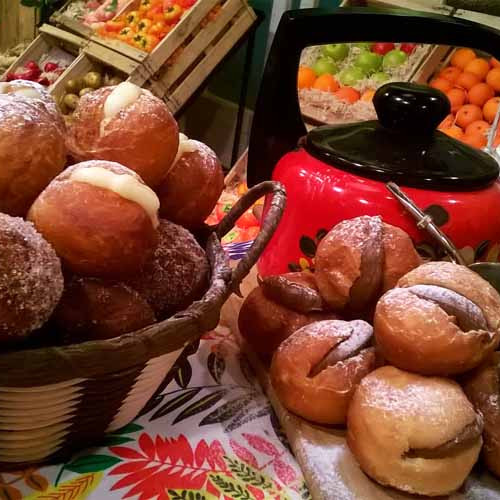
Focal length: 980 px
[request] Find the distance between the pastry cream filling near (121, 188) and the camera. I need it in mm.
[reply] around 603 mm
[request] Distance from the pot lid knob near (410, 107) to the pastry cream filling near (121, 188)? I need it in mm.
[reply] around 285 mm
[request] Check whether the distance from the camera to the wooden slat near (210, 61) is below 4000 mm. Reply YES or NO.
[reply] YES
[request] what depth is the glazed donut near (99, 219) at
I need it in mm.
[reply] around 597 mm
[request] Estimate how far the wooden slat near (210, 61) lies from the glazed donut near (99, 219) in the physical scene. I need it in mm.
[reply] around 1126 mm
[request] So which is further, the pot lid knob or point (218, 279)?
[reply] the pot lid knob
